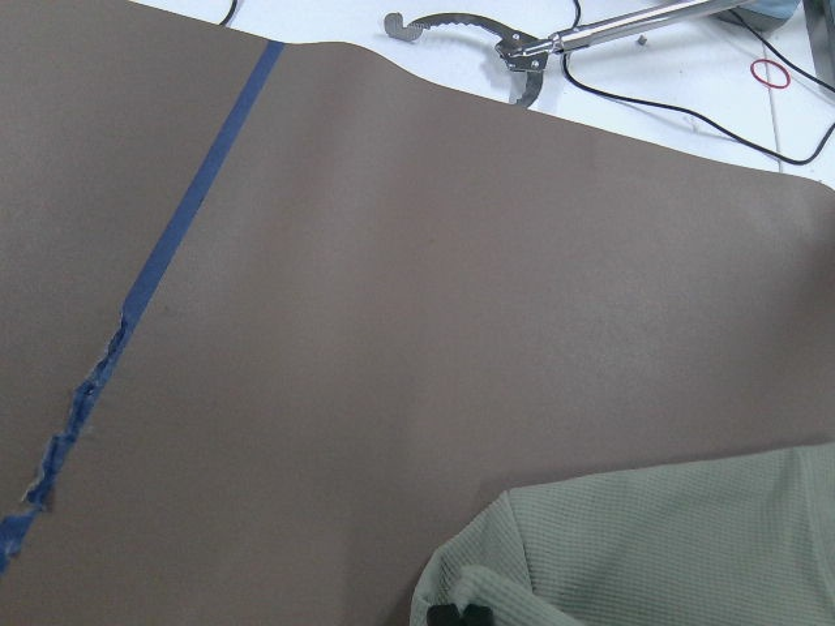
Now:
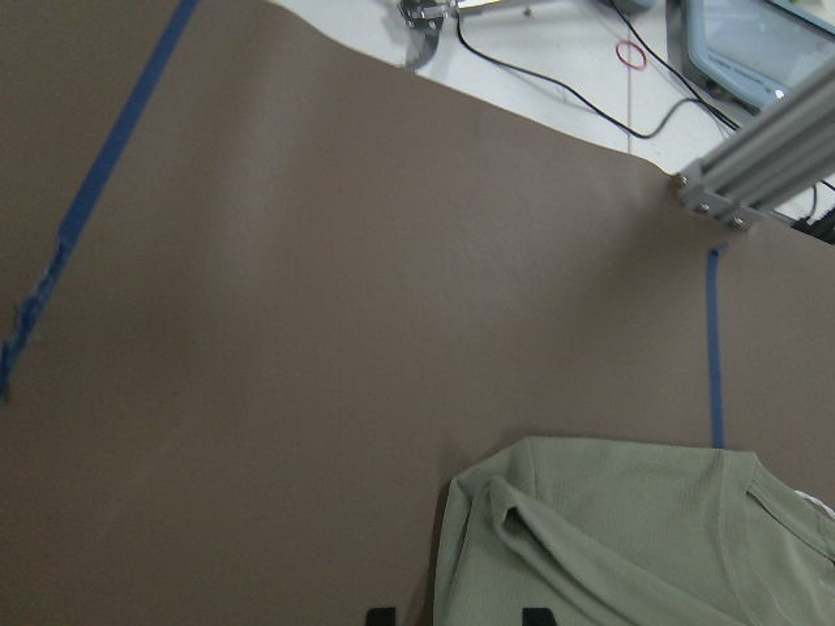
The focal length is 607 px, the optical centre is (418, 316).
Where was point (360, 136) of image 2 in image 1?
[456, 180]
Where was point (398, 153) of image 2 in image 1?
[500, 195]
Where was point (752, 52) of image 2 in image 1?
out of view
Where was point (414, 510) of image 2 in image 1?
out of view
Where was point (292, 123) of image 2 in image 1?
[379, 172]
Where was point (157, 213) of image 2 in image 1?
[228, 280]
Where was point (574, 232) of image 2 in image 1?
[728, 274]
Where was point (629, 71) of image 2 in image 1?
[770, 91]
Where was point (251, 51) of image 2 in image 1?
[334, 101]
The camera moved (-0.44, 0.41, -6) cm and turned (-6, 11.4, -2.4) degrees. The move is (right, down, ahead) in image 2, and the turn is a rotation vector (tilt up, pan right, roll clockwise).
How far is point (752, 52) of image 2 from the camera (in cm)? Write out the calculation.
In image 1: out of view, so can't triangulate
Depth by eye: about 73.9 cm
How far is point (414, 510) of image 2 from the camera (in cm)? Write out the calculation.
In image 1: out of view, so can't triangulate
Depth by eye: about 30.3 cm
